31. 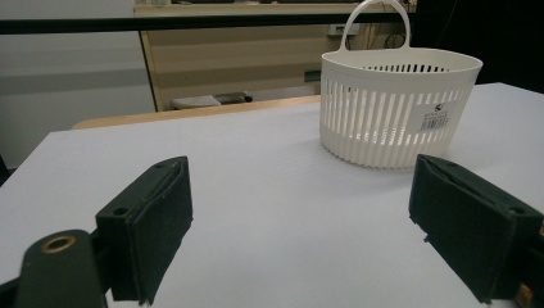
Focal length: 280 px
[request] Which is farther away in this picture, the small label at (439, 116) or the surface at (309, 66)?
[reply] the surface at (309, 66)
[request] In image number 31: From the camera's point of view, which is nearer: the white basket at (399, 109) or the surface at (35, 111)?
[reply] the white basket at (399, 109)
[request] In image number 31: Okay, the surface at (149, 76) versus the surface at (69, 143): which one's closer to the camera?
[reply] the surface at (69, 143)
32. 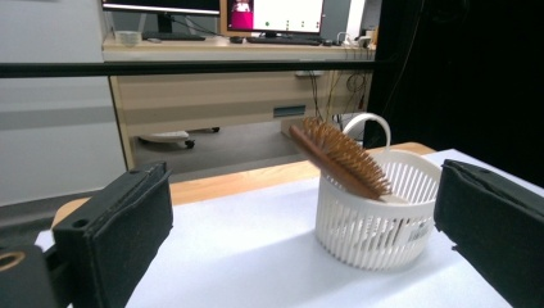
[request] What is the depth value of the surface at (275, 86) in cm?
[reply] 155.3 centimetres
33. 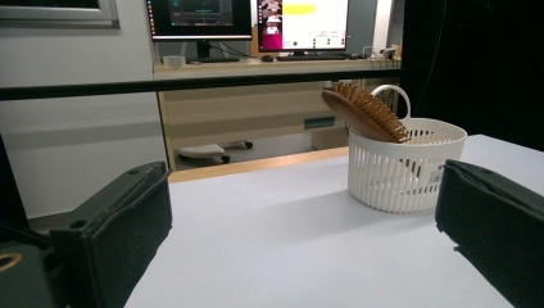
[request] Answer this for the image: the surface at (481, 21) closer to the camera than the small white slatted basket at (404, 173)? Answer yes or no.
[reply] no
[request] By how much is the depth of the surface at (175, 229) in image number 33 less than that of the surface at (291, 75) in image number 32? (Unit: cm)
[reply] 120.8 centimetres
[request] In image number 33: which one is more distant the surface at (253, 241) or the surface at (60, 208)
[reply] the surface at (60, 208)
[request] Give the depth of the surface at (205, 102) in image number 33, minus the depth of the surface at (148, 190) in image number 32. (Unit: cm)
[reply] 137.8 centimetres
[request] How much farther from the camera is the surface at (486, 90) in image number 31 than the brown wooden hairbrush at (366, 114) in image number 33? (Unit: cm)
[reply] 20.2 centimetres
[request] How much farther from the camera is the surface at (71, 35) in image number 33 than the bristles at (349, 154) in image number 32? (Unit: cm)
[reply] 88.0 centimetres
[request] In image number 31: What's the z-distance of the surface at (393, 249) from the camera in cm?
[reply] 19.8 centimetres
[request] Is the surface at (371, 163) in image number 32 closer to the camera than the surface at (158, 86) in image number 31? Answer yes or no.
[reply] yes
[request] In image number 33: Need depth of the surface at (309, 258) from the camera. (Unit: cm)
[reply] 30.0 centimetres
